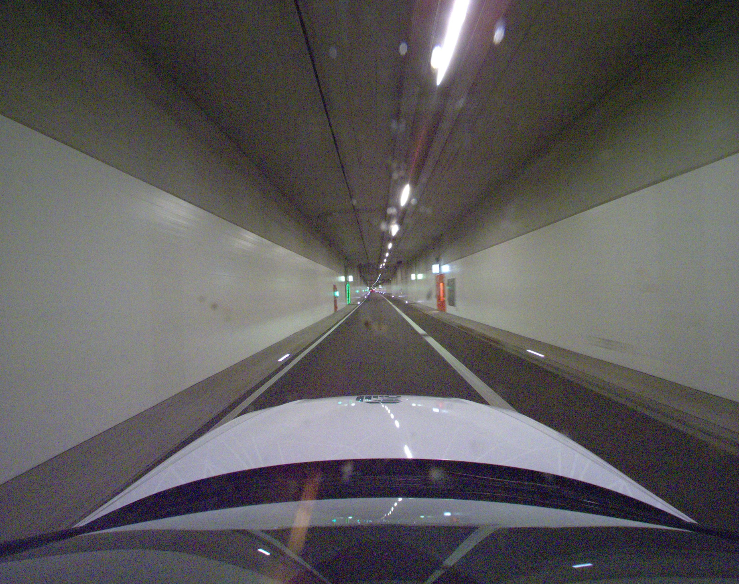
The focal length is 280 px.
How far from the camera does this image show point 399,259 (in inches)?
1286

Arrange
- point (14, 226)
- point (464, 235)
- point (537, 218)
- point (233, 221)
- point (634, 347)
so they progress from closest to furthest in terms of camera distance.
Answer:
point (14, 226) < point (634, 347) < point (233, 221) < point (537, 218) < point (464, 235)

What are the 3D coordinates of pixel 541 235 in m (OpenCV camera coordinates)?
(4.40, -1.44, 7.30)

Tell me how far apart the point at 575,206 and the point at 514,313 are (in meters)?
3.84

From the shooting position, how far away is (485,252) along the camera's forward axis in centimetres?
1108

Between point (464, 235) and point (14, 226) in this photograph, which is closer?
point (14, 226)

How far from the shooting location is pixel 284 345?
25.7 ft

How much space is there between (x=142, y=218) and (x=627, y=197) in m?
7.60

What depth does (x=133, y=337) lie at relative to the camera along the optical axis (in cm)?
349

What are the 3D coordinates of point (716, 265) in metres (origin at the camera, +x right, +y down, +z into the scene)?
(4.44, -0.31, 3.59)

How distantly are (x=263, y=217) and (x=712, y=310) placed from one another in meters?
8.92

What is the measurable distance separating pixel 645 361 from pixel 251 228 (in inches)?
331

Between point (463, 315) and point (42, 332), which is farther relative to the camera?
point (463, 315)

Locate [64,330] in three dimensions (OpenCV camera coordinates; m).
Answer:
(-3.07, 0.39, 2.74)

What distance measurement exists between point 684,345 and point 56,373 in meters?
7.64

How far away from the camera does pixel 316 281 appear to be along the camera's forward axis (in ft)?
47.1

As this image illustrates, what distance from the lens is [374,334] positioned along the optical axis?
9.78m

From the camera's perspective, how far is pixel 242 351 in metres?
6.24

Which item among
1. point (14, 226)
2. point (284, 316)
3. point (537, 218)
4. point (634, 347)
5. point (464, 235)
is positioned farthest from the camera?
point (464, 235)

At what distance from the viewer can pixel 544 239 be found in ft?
23.4

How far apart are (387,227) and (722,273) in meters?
12.4

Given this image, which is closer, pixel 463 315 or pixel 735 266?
pixel 735 266

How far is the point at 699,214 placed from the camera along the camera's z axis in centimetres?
373
